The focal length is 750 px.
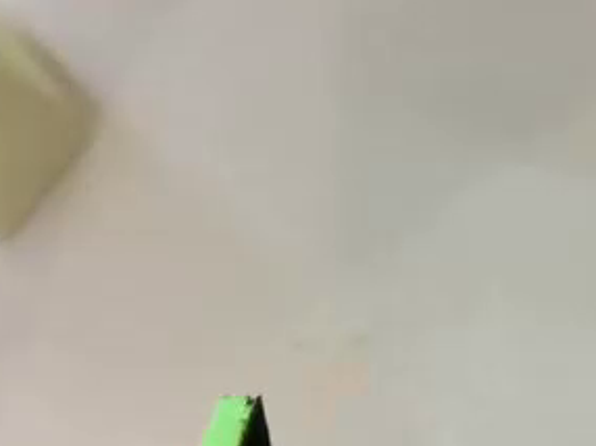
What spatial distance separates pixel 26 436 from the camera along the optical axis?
351 mm

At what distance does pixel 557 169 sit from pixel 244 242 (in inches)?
5.38

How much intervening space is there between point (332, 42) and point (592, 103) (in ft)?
0.425

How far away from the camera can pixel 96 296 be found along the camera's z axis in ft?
1.183

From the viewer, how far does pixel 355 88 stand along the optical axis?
13.21 inches

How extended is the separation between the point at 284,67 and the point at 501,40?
10.7cm

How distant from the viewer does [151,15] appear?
16.82 inches

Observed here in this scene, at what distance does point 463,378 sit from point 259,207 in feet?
0.398

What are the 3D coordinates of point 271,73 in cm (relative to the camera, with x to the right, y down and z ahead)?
(-1.4, -7.2, 36.3)

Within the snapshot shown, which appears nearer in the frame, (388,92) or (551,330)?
(551,330)

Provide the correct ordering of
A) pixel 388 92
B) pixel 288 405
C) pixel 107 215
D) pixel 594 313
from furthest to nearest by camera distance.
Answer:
pixel 107 215
pixel 388 92
pixel 288 405
pixel 594 313

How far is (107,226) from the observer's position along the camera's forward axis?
37.5cm

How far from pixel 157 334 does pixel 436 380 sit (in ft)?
0.433

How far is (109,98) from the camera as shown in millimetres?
413

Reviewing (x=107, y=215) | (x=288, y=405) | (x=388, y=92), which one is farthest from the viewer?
(x=107, y=215)

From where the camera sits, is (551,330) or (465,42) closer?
(551,330)

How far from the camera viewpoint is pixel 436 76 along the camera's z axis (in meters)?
0.318

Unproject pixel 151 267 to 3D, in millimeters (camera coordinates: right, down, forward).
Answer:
(-69, 21, 351)

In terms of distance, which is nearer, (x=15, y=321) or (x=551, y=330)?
(x=551, y=330)

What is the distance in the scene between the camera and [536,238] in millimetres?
269

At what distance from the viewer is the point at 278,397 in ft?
0.967

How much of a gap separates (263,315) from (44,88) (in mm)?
172

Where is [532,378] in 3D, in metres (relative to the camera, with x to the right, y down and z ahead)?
(0.080, 0.055, 0.251)
